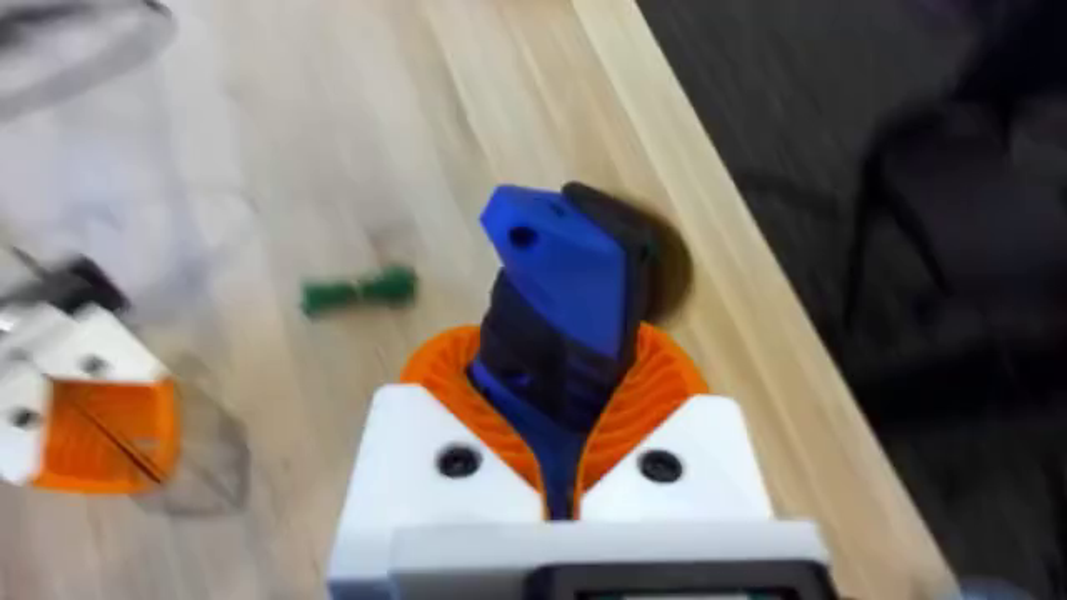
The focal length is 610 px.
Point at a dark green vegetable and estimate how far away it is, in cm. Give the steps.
Location: (357, 292)
Edges: (302, 298), (418, 282)
Apparent span = √((418 − 302)² + (298 − 282)²) = 117 px
Real span ≈ 9.9 cm
Depth = focal length × real span / apparent span = 610 × 9.9 / 117 = 51.6 cm
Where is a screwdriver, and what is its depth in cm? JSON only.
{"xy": [559, 300], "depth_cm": 15.7}
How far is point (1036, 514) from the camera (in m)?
1.501
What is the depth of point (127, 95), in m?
0.566
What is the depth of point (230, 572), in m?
0.458
